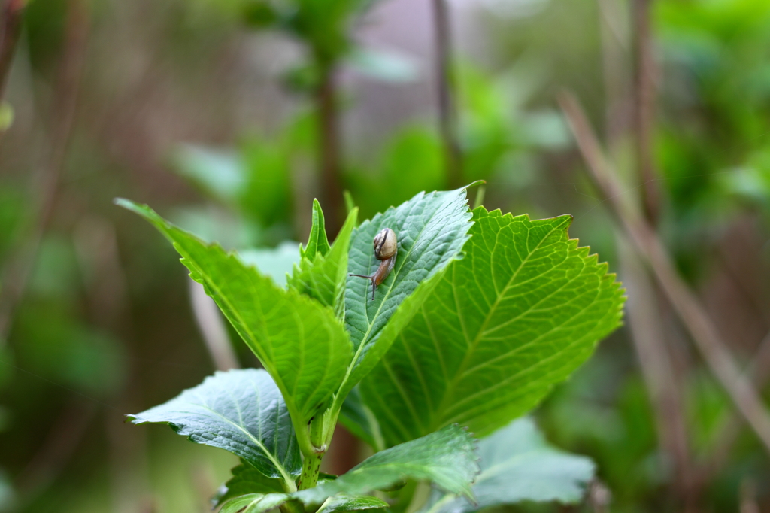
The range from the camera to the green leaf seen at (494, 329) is 198 mm.
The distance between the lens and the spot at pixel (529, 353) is 202 mm.
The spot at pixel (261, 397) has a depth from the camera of 200 mm.
